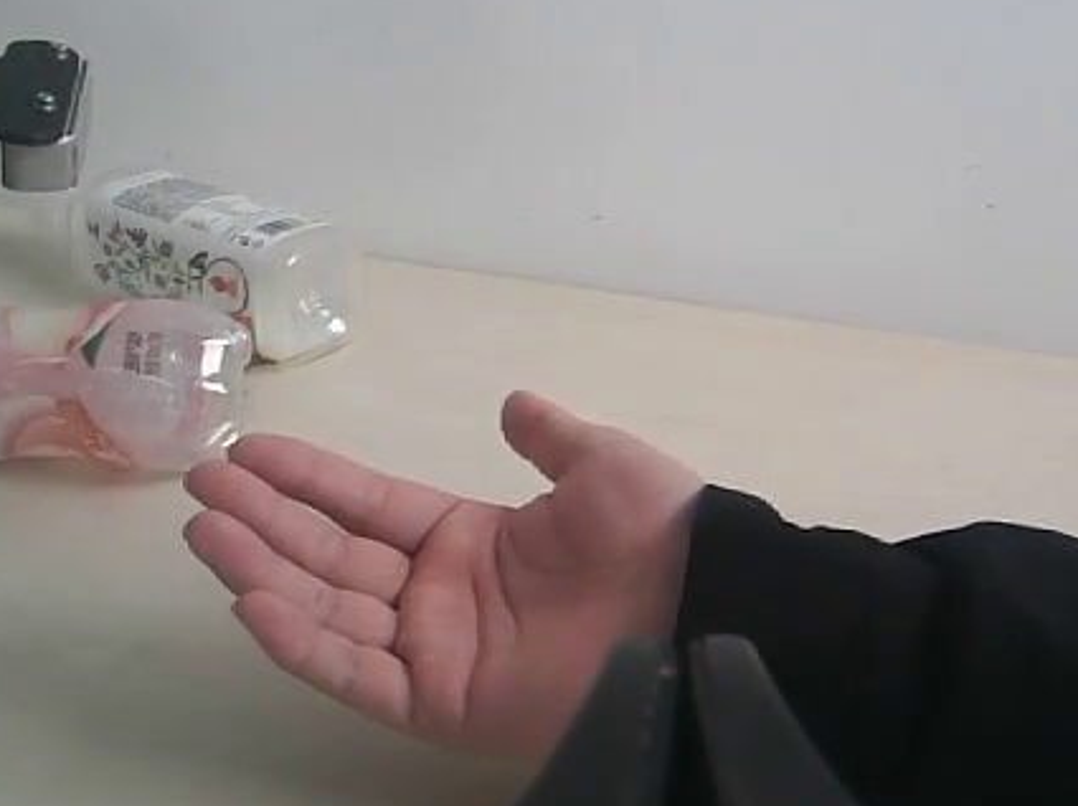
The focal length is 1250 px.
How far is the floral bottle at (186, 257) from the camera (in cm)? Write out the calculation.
Actual size ≈ 13.7 cm
Endpoints: (79, 222), (354, 312)
Size in the image = √((354 - 79)² + (312 - 222)²) = 289 px
Distance = focal length × actual size / size in the image = 1250 × 13.7 / 289 = 59.3 cm
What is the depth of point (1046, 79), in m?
0.629
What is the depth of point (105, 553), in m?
0.454
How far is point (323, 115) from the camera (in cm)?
69.7
